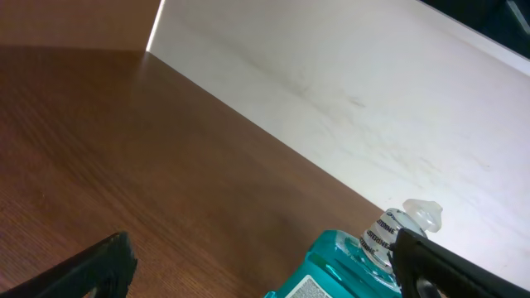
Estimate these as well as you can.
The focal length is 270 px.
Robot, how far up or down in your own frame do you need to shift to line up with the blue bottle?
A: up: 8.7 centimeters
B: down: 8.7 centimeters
B
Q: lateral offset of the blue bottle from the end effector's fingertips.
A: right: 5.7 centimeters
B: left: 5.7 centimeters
A
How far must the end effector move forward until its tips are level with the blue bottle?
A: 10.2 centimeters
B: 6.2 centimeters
B
